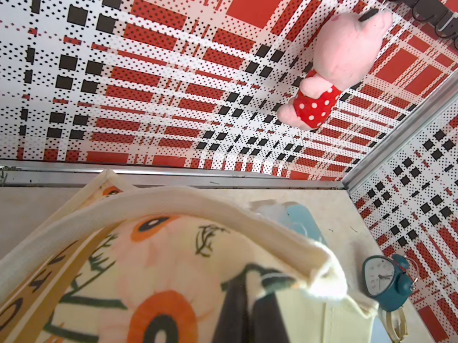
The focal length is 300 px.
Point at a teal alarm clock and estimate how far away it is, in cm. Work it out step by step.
Location: (388, 282)
Opposite edges: (365, 286), (411, 278)
Size in pixels = sqrt((411 - 365)**2 + (286 - 278)**2) = 47 px
Physical size ~ 8.9 cm
Depth = focal length * physical size / size in pixels = 300 * 8.9 / 47 = 56.8 cm
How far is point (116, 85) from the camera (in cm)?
43.4
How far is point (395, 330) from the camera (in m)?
0.583
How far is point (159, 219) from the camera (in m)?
0.143
